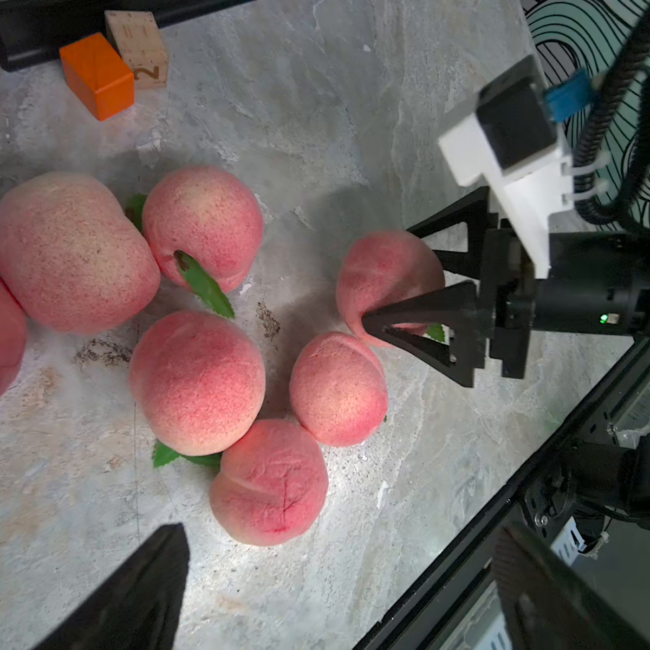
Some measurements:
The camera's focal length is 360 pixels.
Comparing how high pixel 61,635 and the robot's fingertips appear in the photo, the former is lower.
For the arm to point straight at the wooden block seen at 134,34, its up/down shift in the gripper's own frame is 0.144 metres up.
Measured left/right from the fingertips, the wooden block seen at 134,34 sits 0.135 metres to the left.
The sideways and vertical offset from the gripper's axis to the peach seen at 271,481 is 0.039 metres to the left and 0.081 metres down.
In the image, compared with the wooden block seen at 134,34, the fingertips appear lower.
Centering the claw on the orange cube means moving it 0.153 metres to the left and 0.121 metres up.
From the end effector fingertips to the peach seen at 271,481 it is 0.128 metres.
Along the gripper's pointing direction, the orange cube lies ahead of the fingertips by 0.215 metres.
